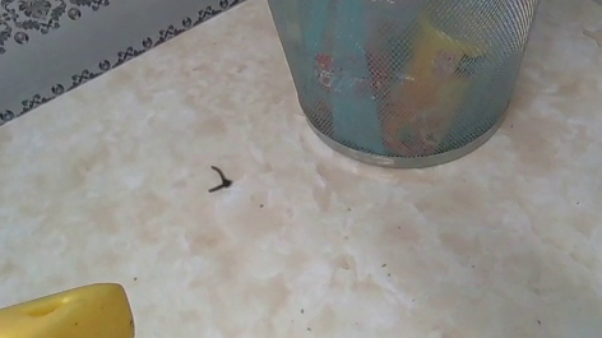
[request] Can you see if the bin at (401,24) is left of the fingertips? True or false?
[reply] False
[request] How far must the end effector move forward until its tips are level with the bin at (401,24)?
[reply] ~24.7 centimeters
